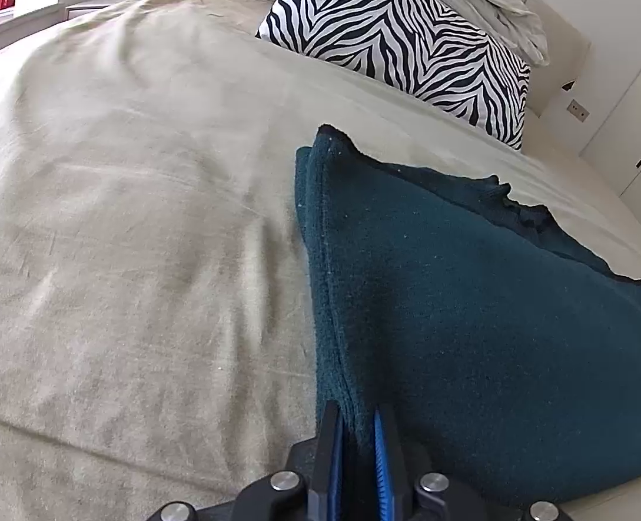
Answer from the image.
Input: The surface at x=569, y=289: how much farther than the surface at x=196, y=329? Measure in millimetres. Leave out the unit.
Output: 95
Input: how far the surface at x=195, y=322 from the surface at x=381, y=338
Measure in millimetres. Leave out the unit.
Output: 75
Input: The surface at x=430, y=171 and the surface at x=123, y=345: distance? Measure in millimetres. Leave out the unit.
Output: 260
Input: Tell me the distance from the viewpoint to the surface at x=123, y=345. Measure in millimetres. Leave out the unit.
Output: 115
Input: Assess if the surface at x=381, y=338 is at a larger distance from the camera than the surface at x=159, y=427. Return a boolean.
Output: True
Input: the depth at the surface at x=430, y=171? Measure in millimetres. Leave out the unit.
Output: 288
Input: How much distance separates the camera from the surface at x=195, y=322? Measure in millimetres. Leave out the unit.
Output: 134
